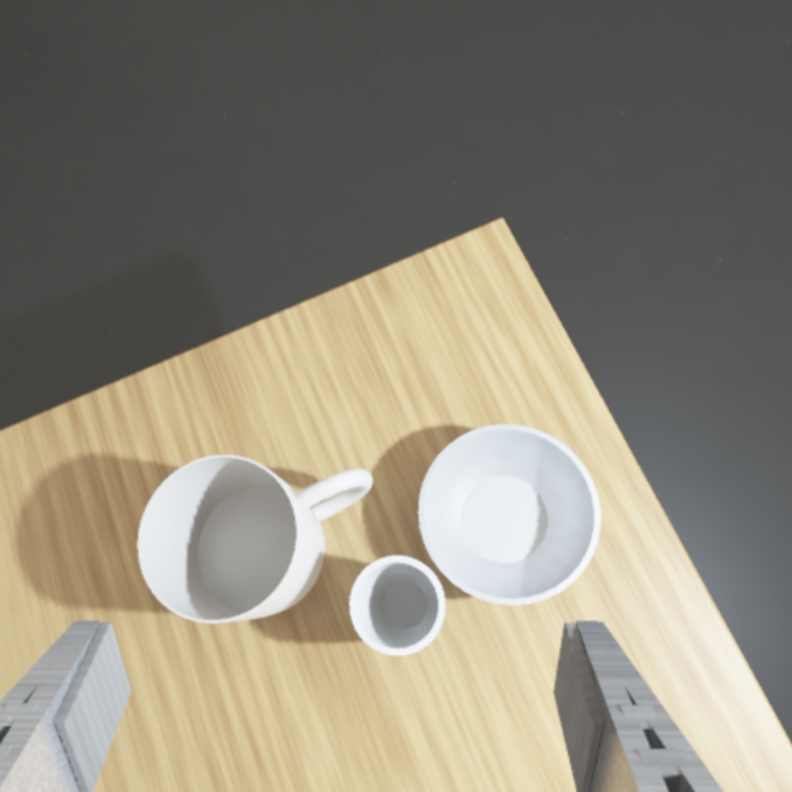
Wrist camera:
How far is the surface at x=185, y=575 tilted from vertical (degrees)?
2
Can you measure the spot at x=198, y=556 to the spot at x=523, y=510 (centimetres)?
20.2
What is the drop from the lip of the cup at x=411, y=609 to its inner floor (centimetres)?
6.4
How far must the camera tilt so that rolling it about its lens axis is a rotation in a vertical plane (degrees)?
73
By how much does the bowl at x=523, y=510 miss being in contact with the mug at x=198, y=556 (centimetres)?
2.8
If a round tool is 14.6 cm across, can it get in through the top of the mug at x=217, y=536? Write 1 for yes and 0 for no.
0
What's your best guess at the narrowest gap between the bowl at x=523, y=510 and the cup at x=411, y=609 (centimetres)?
0.5
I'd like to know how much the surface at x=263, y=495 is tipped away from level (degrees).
1
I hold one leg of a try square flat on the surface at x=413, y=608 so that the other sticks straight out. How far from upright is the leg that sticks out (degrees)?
0
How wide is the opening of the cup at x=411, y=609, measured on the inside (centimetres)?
4.2
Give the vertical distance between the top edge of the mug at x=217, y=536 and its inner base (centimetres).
8.1
